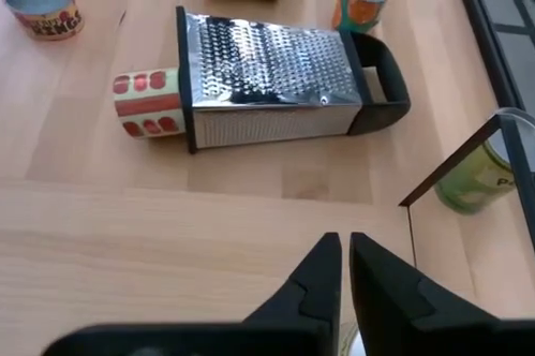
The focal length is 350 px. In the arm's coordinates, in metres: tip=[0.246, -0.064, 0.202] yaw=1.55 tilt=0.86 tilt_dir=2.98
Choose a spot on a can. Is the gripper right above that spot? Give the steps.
Can: at (49, 17)
Going straight down, the gripper lands at: (284, 330)
Error right in the image ≈ -0.265 m
Error up in the image ≈ 0.296 m
Image right, in the arm's axes = (cos(yaw), sin(yaw)) = (cos(1.55), sin(1.55)) = (0.021, 1.000)
Image up, in the arm's axes = (-sin(yaw), cos(yaw)) = (-1.000, 0.021)
Move = error right · image right + error up · image up = -0.265 · (0.021, 1.000) + 0.296 · (-1.000, 0.021) = (-0.302, -0.259) m
Goal = tip + move = (0.246, -0.064) + (-0.302, -0.259) = (-0.056, -0.323) m
Length of the move = √((-0.302)² + (-0.259)²) = 0.398 m
Lined up (within 0.02 m)? 0.398 ≥ 0.02, so no
